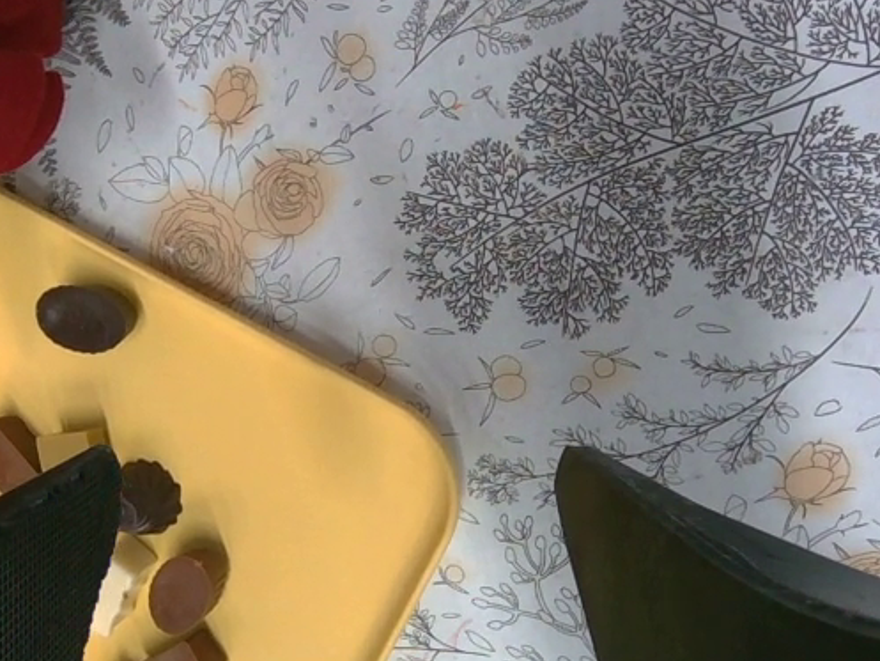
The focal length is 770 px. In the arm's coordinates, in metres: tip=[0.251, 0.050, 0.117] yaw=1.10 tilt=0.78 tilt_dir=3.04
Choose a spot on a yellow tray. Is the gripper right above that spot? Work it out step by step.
Yellow tray: at (314, 474)
Going straight down, the gripper lands at: (462, 370)
Gap right in the picture ≈ -0.052 m
Gap up in the picture ≈ -0.040 m
Picture right, in the arm's axes = (cos(yaw), sin(yaw)) = (cos(1.10), sin(1.10)) = (0.454, 0.891)
Picture up, in the arm's axes = (-sin(yaw), cos(yaw)) = (-0.891, 0.454)
Move = gap right · picture right + gap up · picture up = -0.052 · (0.454, 0.891) + (-0.040) · (-0.891, 0.454) = (0.012, -0.064) m
Goal = tip + move = (0.251, 0.050) + (0.012, -0.064) = (0.263, -0.014) m
Distance to move = √(0.012² + (-0.064)²) = 0.065 m
Lined up (within 0.02 m)? 0.065 ≥ 0.02, so no
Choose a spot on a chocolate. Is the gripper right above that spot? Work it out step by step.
Chocolate: at (85, 314)
Going straight down, the gripper lands at: (462, 370)
Gap right in the picture ≈ -0.132 m
Gap up in the picture ≈ 0.018 m
Picture right, in the arm's axes = (cos(yaw), sin(yaw)) = (cos(1.10), sin(1.10)) = (0.454, 0.891)
Picture up, in the arm's axes = (-sin(yaw), cos(yaw)) = (-0.891, 0.454)
Move = gap right · picture right + gap up · picture up = -0.132 · (0.454, 0.891) + 0.018 · (-0.891, 0.454) = (-0.076, -0.109) m
Goal = tip + move = (0.251, 0.050) + (-0.076, -0.109) = (0.175, -0.059) m
Distance to move = √((-0.076)² + (-0.109)²) = 0.133 m
Lined up (within 0.02 m)? 0.133 ≥ 0.02, so no
